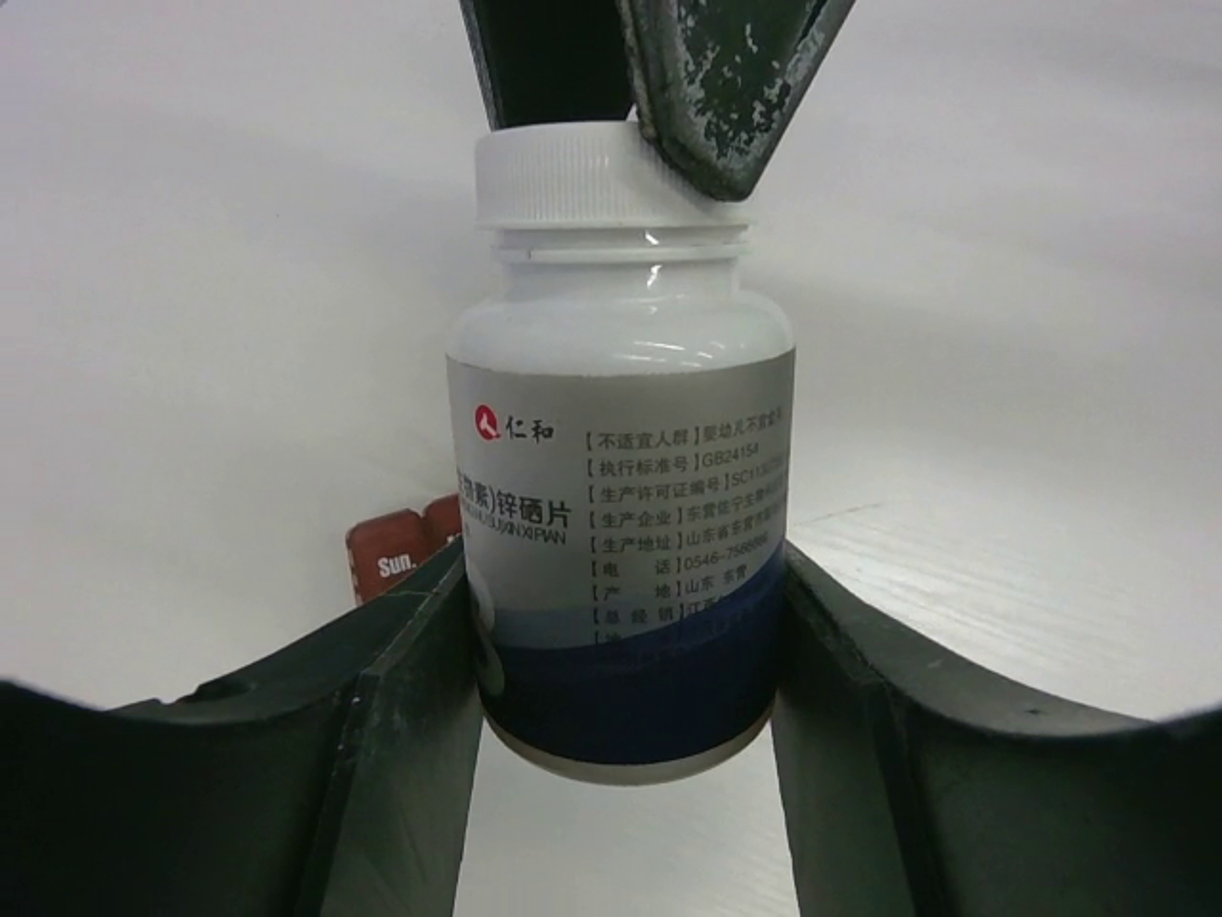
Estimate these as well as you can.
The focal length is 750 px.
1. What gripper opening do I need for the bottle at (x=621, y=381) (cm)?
Something like 4.7 cm.
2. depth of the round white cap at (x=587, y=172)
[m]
Estimated at 0.089 m.
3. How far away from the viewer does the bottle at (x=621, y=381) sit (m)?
0.089 m, roughly.
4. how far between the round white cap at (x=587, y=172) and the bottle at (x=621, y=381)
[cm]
Approximately 2.5 cm.
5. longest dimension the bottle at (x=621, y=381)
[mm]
87 mm or so.
